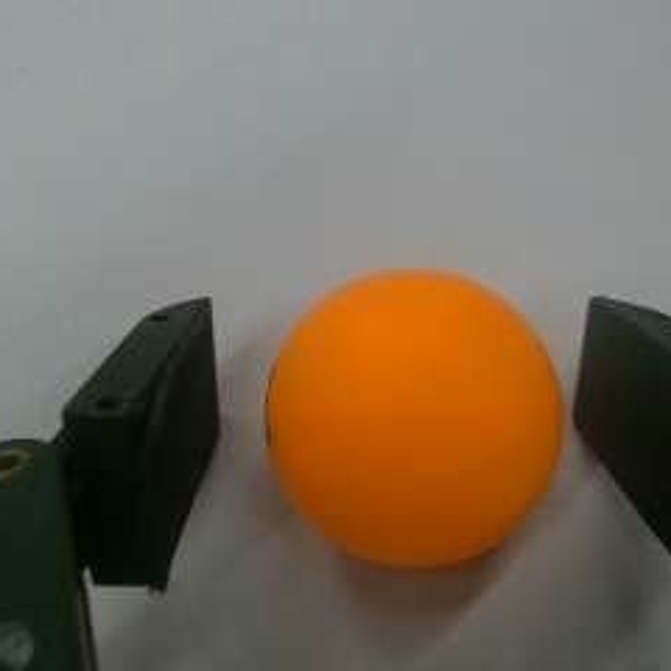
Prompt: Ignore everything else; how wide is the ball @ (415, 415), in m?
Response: Best guess: 0.038 m.

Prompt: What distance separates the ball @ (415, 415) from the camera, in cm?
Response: Close to 7.0 cm.

